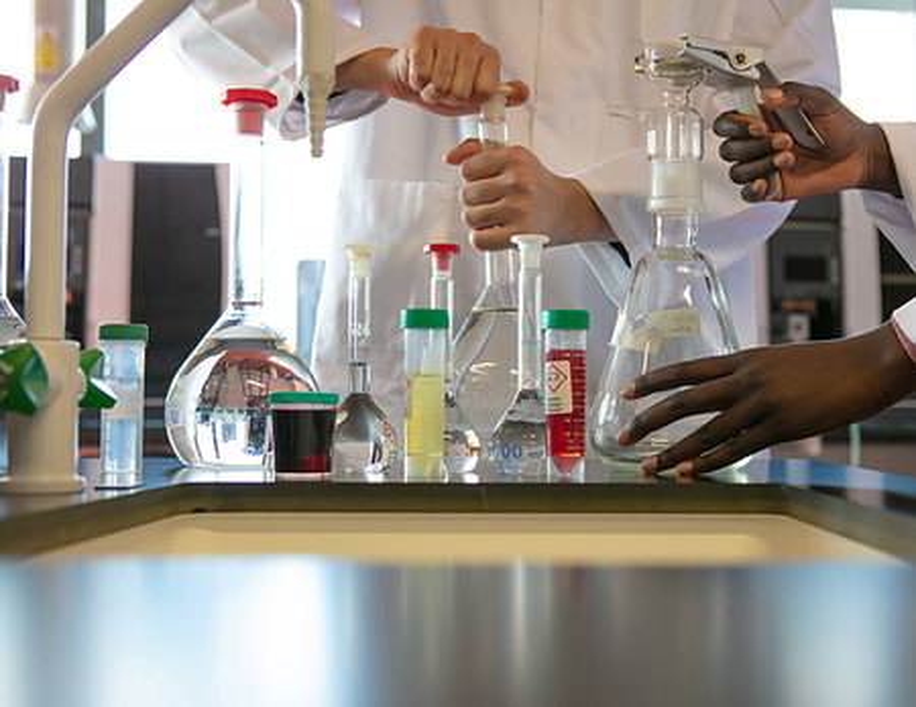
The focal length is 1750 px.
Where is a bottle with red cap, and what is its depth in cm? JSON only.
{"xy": [239, 333], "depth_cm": 121.6}
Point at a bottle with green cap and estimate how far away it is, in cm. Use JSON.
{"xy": [424, 394], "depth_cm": 116.2}
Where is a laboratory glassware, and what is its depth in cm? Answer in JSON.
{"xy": [664, 272], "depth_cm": 120.8}
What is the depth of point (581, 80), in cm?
164.7
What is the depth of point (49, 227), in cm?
105.2
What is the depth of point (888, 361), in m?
1.157
